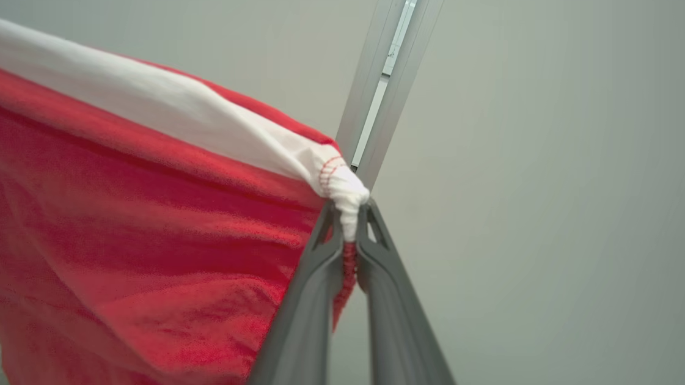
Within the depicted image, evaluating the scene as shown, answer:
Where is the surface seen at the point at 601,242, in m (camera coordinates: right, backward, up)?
(0.395, -0.457, -0.077)

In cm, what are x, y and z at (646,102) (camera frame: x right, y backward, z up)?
(38.8, -36.9, 11.4)

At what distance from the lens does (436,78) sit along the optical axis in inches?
15.93

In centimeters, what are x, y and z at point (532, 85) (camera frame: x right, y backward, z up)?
(25.3, -39.4, 14.2)

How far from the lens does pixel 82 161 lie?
0.450 ft

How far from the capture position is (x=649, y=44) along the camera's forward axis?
34.8 centimetres

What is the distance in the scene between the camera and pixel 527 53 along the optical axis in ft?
1.250

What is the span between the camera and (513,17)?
14.55 inches

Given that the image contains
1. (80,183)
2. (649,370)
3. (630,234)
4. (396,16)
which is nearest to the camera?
(80,183)

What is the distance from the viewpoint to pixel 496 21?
374mm

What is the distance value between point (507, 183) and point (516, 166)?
0.087 ft

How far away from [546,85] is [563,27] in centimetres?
7.2

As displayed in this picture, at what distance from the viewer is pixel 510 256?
48.2 cm

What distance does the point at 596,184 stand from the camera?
42.5cm

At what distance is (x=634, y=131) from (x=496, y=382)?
1.552 ft

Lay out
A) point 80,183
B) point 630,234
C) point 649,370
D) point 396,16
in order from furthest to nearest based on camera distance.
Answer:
1. point 649,370
2. point 630,234
3. point 396,16
4. point 80,183

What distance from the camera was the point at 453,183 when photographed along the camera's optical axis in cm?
45.1

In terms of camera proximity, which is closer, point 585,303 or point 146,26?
point 146,26

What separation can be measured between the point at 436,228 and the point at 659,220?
0.321 metres

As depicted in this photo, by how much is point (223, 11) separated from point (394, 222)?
0.399 m

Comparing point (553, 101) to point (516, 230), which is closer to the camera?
point (553, 101)

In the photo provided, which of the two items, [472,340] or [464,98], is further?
[472,340]

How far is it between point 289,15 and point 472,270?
18.68 inches
